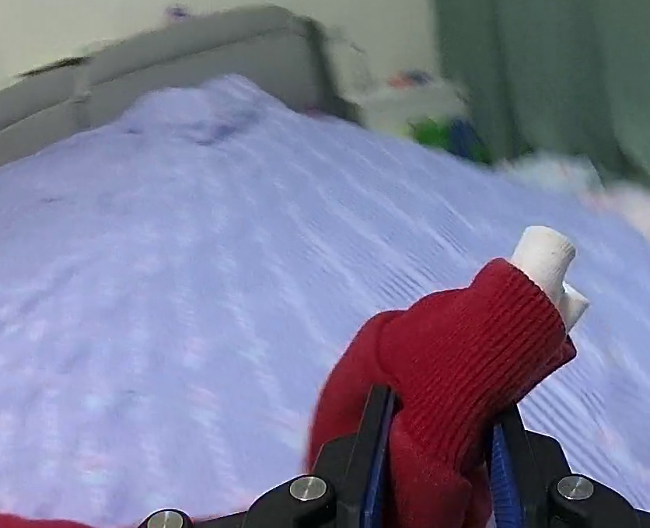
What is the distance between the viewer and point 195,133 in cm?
120.2

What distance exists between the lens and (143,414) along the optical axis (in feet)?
1.113

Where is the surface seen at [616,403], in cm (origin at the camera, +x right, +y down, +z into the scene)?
(17.6, 8.8, 24.7)

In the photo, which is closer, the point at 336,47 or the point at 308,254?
the point at 308,254

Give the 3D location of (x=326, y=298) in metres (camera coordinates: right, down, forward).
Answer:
(0.001, 0.030, 0.421)

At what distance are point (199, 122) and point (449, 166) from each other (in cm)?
79.0

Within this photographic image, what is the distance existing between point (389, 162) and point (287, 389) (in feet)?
1.602

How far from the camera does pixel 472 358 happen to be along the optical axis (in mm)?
95

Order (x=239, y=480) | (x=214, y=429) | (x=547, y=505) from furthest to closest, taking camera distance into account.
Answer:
(x=214, y=429), (x=239, y=480), (x=547, y=505)

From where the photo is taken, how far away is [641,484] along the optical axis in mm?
198

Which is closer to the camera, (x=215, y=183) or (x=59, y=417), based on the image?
(x=59, y=417)

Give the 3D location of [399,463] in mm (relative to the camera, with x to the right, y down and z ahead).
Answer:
(14, 41, 91)

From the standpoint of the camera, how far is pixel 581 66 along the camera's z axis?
1193mm

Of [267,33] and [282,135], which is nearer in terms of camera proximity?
[282,135]

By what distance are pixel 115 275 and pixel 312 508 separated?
550 mm

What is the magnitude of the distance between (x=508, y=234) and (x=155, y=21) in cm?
192.6

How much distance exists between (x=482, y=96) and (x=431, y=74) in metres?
0.459

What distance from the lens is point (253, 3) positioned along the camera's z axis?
1.857m

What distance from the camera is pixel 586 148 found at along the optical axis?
130.0 centimetres

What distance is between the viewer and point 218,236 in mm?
593

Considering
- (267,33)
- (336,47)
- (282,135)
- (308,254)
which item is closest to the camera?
(308,254)

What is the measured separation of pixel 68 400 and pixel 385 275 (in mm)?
314

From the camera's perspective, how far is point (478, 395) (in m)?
0.091
